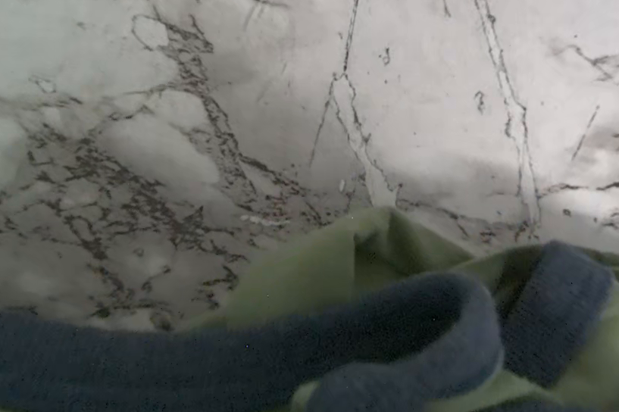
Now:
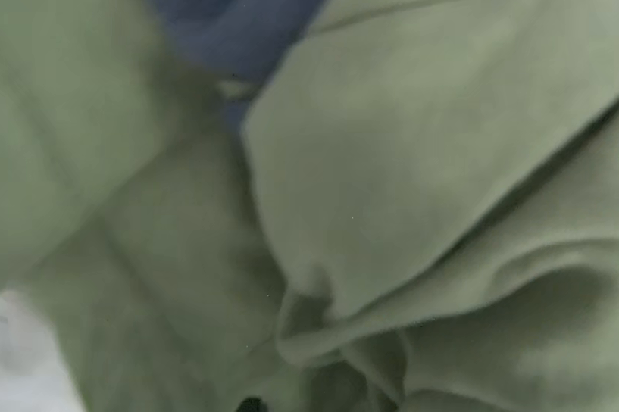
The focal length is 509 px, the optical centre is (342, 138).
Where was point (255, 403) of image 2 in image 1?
moved
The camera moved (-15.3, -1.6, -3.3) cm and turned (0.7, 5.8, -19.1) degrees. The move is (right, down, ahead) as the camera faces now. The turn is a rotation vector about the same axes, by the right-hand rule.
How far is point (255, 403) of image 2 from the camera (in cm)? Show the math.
Same point in image 1: it moved, so can't triangulate
Depth by eye: about 9.1 cm
